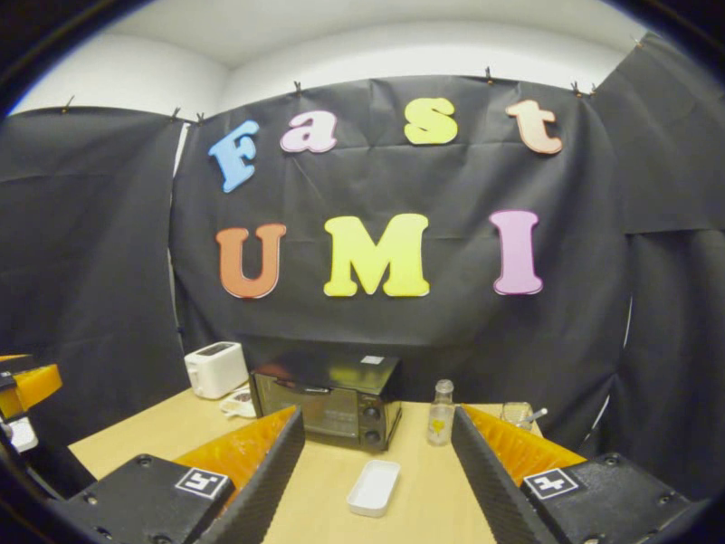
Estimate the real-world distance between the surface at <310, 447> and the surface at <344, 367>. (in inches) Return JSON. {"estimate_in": 9.7}
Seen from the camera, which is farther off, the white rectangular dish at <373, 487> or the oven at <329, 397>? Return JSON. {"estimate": "oven"}
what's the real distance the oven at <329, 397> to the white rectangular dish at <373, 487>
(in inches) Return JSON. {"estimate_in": 9.4}
